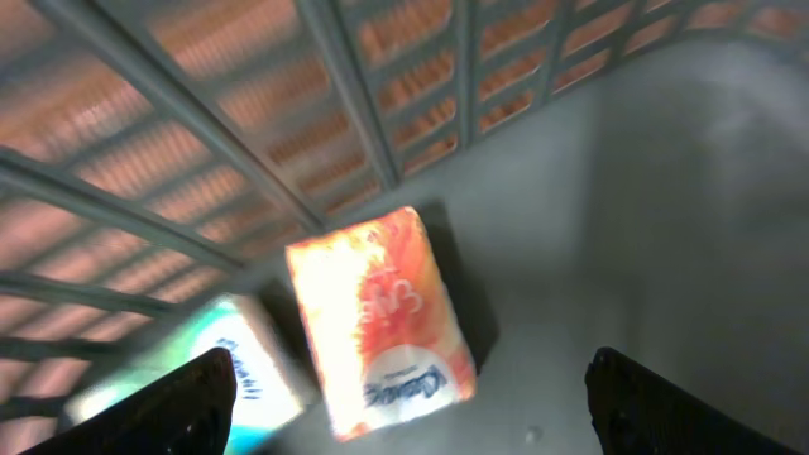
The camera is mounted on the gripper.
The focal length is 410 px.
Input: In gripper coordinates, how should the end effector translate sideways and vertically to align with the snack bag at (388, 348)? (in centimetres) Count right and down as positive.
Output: (-0.6, 3.0)
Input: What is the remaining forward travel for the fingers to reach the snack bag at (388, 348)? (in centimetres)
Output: 4.1
